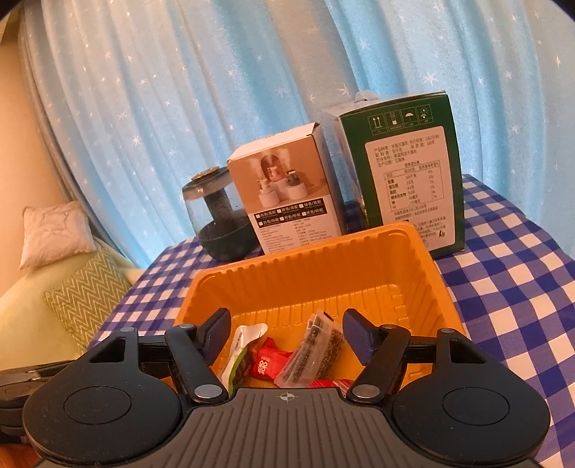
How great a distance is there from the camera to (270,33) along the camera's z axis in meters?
0.527

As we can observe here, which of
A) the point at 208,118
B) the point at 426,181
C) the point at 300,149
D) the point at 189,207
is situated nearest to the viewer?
the point at 426,181

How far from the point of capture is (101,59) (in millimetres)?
618

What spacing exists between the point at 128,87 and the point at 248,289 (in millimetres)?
852

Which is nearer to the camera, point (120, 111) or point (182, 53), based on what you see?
point (182, 53)

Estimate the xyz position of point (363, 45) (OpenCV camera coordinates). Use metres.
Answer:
(0.175, -0.466, 0.470)

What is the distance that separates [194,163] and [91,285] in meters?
0.736

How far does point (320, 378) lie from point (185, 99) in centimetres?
76.6

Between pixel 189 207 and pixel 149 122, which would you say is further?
pixel 149 122

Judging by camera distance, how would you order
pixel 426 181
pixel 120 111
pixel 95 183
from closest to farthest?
pixel 426 181 < pixel 120 111 < pixel 95 183

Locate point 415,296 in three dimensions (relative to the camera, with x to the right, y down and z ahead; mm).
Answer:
(126, 46, 240)

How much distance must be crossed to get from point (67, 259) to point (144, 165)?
660mm

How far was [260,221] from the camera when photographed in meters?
0.417

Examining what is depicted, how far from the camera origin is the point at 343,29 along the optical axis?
1.466 feet

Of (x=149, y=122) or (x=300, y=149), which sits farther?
(x=149, y=122)

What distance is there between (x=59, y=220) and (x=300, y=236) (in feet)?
4.299

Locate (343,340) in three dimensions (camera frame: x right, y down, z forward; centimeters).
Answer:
(5.7, 9.2, 25.7)

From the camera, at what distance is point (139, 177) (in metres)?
0.883

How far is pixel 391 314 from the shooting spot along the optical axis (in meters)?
0.268

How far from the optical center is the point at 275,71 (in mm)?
592

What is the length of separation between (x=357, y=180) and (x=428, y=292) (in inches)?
5.50

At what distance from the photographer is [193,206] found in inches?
18.66

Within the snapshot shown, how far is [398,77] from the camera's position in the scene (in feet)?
1.502
